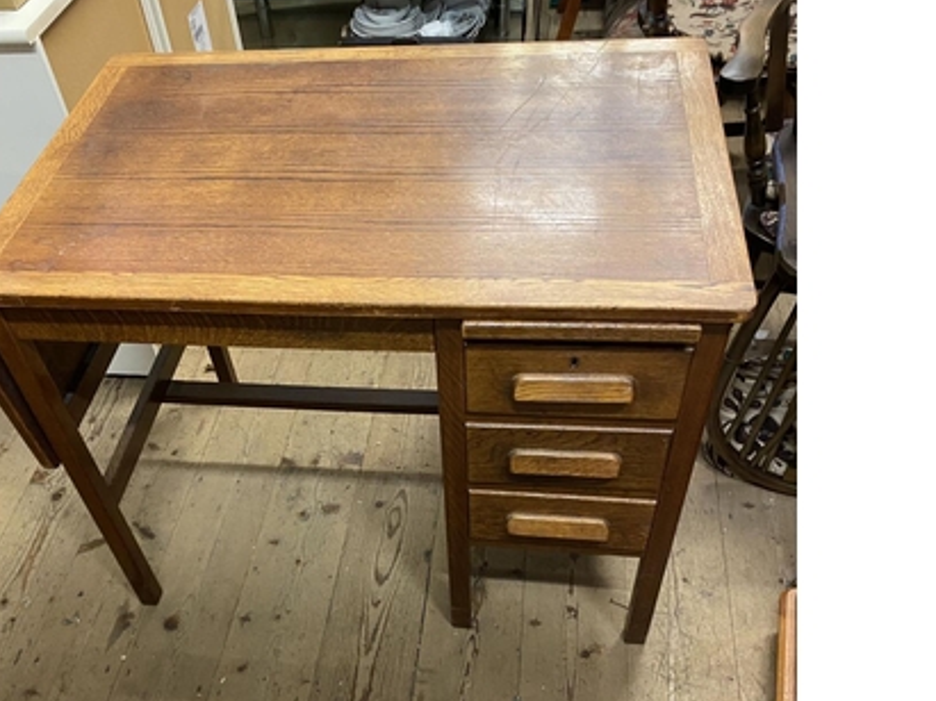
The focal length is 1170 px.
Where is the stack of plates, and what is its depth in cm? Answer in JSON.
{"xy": [386, 19], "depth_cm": 366.7}
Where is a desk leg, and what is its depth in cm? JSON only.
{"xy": [675, 481], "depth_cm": 178.7}
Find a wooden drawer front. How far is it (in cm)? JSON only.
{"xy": [577, 381], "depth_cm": 165.4}
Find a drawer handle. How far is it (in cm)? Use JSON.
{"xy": [575, 388], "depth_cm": 165.9}
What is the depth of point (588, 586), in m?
2.358
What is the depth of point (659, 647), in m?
2.250
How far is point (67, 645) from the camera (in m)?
2.397
